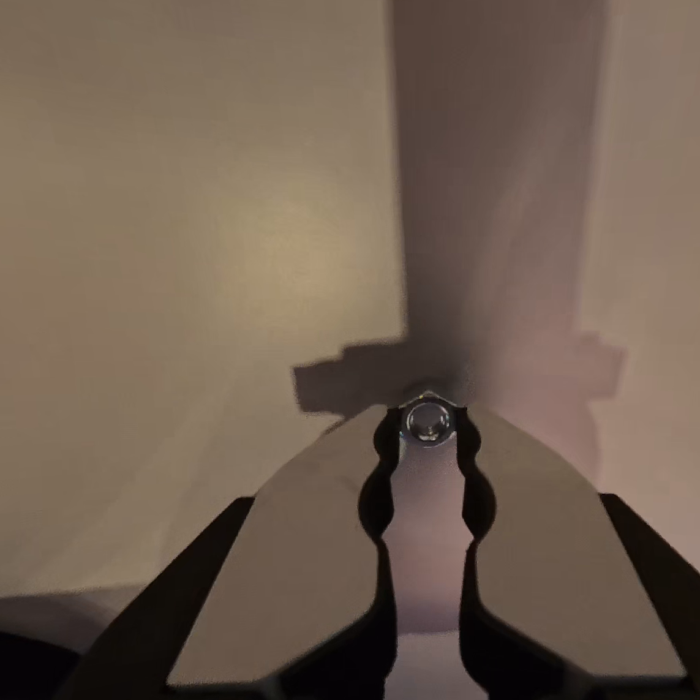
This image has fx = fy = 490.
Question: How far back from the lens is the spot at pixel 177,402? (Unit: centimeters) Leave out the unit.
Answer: 15.7

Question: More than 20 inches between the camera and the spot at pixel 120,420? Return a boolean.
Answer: false

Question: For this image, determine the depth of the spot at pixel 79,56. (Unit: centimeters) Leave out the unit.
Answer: 13.3

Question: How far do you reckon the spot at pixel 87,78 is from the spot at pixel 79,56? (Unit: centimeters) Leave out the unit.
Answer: 0.4

